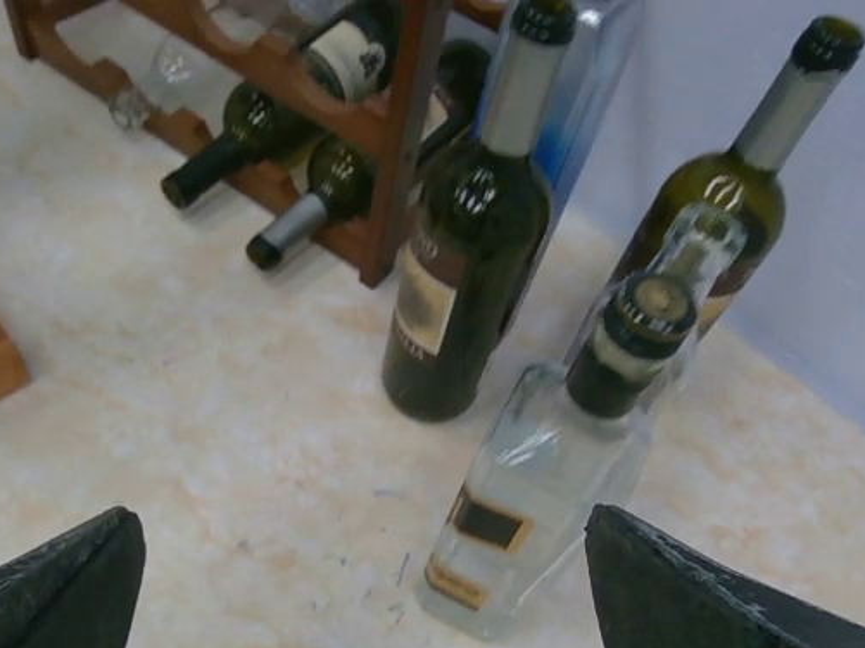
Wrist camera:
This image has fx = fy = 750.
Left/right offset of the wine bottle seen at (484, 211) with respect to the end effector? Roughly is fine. Right 6 cm
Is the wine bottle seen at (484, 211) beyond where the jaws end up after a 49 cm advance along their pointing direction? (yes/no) No
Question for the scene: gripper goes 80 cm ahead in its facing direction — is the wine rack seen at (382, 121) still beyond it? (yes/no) No
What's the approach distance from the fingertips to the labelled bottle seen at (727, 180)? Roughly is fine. 28 cm
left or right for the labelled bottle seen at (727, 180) Right
